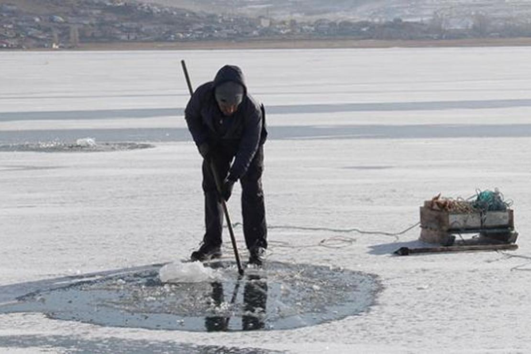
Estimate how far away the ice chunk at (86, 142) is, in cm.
1845.3
